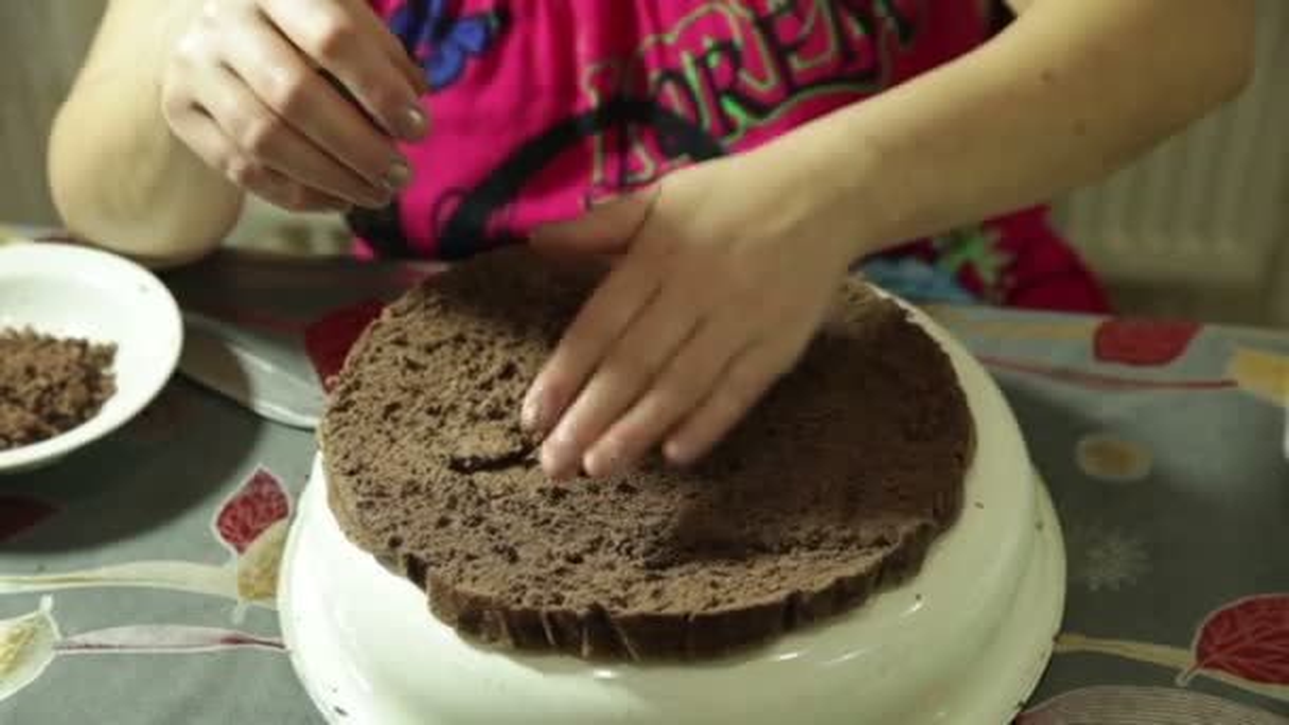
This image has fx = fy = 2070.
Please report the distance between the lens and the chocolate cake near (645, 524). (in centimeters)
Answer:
Approximately 78 centimetres.
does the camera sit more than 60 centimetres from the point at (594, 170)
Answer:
yep
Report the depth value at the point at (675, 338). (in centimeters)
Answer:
About 78 centimetres.
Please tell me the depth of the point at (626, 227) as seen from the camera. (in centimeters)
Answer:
Its depth is about 81 centimetres.
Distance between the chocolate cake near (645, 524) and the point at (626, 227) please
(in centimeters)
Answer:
About 12 centimetres, straight-line.
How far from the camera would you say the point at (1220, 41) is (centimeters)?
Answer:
87 centimetres, roughly.
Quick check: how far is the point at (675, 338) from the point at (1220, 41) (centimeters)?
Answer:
I get 27 centimetres.
